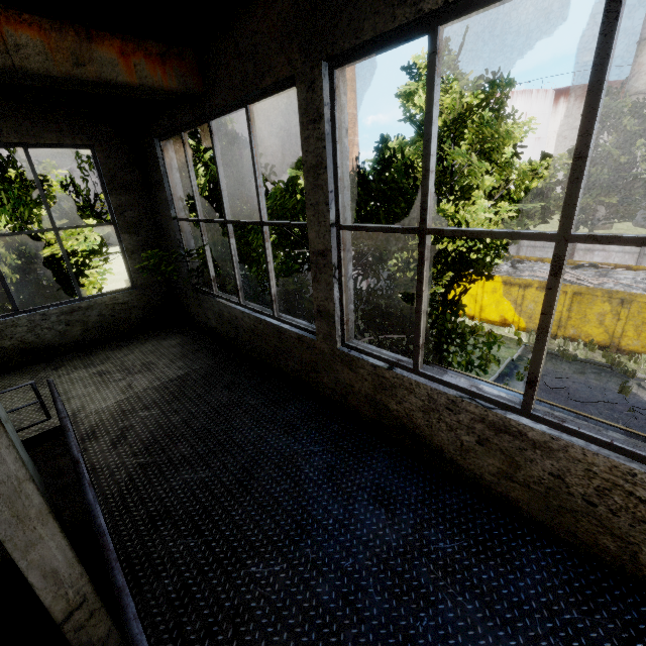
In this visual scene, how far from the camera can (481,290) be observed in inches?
640

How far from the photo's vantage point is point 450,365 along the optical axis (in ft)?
17.9

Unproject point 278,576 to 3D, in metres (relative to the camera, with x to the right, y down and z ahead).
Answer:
(-0.33, 1.86, 2.37)

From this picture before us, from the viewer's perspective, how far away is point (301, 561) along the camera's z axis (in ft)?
8.04

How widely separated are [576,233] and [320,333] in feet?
8.28

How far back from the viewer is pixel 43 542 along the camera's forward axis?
12.9ft

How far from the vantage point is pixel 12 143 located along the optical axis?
505 centimetres

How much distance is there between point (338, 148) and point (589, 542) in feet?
11.9

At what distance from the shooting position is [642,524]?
202cm

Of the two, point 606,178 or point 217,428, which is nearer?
point 217,428

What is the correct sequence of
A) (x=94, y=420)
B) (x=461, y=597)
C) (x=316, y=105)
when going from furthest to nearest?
(x=94, y=420) → (x=316, y=105) → (x=461, y=597)

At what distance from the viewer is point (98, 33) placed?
3197mm

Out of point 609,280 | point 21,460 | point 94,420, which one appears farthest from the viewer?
point 609,280

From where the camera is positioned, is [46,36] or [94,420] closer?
[46,36]

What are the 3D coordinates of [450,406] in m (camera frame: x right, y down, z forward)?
(1.10, 0.72, 2.79)

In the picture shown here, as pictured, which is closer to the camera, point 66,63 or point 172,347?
point 66,63

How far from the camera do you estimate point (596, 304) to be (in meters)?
13.2

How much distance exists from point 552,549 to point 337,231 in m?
3.14

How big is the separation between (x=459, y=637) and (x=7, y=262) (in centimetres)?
1205

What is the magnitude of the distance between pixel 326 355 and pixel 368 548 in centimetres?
194

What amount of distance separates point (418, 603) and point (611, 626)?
45.3 inches

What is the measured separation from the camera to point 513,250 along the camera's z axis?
2122cm

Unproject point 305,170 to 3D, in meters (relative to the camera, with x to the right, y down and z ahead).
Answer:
(-0.17, -1.49, 3.15)
